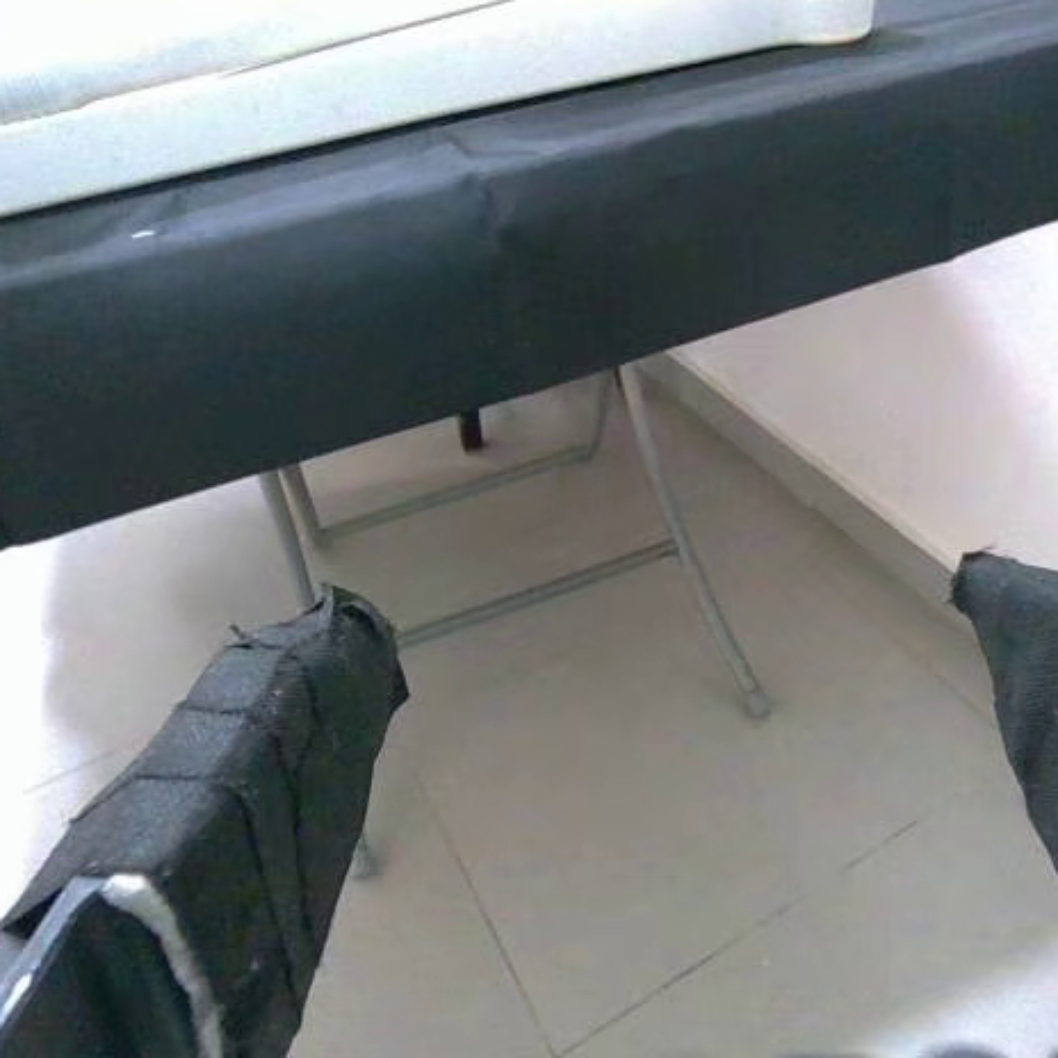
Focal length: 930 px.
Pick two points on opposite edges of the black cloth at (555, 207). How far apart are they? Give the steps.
Actual span: about 15.9 cm
Edge pixels: (525, 102), (602, 367)
Span in the image = sqrt((602 - 525)^2 + (367 - 102)^2) = 276 px
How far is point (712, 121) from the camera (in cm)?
48.4
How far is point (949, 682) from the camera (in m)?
1.139
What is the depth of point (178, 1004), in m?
0.064
